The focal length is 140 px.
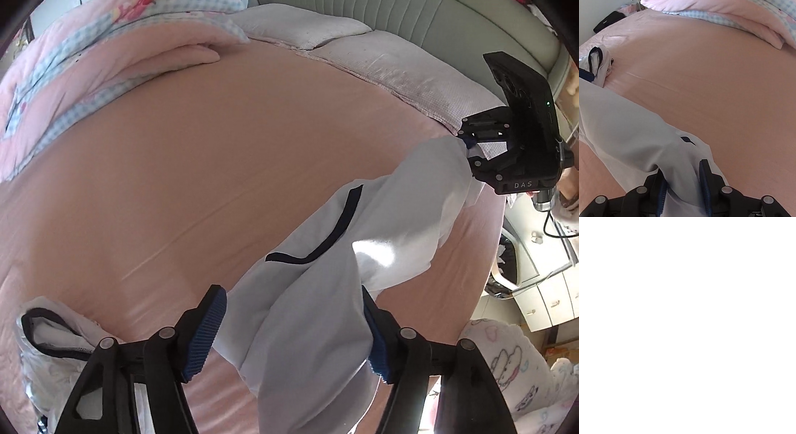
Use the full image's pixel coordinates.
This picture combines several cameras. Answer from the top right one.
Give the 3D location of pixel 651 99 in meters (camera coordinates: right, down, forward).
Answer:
(-0.084, -0.022, 0.316)

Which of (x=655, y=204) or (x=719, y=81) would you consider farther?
(x=719, y=81)

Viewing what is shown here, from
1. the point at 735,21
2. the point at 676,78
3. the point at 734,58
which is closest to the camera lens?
the point at 676,78

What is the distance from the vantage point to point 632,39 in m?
0.59

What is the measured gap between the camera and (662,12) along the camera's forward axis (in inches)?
35.08

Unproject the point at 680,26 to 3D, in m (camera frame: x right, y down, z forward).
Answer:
(-0.033, -0.428, 0.627)

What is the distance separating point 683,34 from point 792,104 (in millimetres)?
492

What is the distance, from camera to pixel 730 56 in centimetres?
40.8

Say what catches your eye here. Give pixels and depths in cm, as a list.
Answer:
- pink bed (730, 94): 30.7 cm

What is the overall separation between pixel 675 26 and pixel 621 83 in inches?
18.22

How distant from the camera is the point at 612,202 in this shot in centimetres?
5.7

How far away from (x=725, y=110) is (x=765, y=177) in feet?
0.51

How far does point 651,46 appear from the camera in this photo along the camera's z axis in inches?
19.66

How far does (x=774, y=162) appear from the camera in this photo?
7.87 inches

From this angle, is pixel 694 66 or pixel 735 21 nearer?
pixel 694 66

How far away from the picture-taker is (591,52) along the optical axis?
0.35 metres

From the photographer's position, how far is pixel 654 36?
568 millimetres

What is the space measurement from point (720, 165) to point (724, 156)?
0.02 metres
